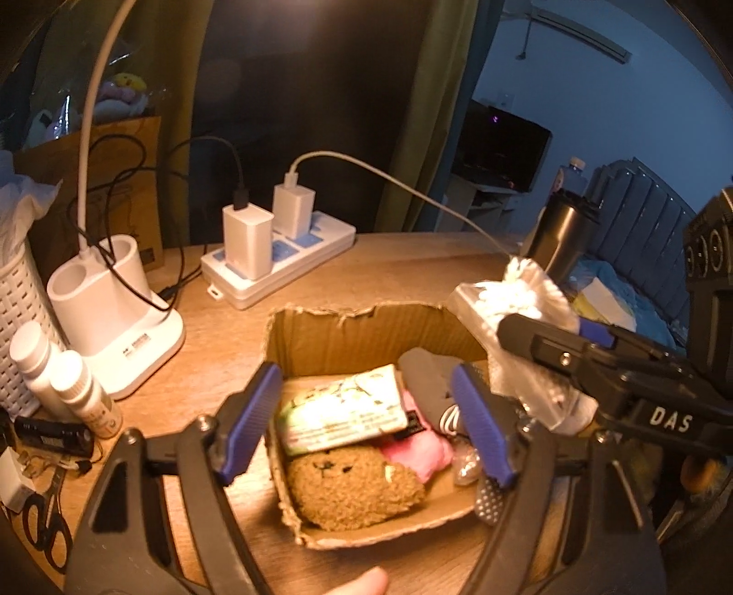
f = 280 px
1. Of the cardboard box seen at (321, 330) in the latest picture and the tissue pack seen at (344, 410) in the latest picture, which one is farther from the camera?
the cardboard box
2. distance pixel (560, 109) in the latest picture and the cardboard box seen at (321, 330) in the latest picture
about 2189 mm
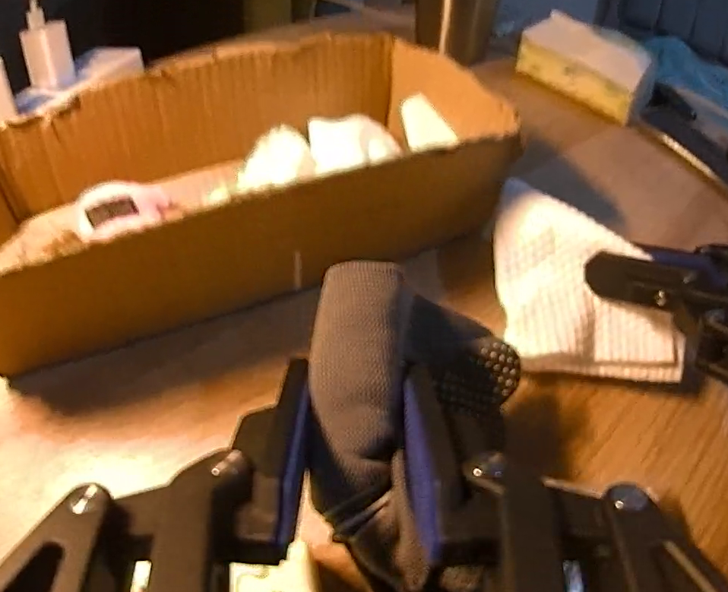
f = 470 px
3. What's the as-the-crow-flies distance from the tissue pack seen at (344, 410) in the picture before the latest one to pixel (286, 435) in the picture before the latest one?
about 34 mm
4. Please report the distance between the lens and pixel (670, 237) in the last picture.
about 252 mm
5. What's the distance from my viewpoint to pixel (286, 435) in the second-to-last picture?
about 126 mm
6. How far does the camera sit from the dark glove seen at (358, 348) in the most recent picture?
about 111 mm
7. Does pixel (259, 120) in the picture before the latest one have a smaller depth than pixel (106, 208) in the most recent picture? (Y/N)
N
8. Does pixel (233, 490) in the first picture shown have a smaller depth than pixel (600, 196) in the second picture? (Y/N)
Y
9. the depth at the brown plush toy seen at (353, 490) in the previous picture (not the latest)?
about 100 mm
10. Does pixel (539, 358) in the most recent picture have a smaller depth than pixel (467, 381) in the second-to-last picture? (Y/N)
N
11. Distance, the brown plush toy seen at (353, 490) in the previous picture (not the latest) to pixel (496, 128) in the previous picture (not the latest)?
about 1904 mm
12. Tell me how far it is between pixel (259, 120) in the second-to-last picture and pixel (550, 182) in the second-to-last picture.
about 1916 mm
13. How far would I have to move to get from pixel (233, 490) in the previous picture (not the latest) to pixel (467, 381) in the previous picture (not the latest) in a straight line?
about 147 mm
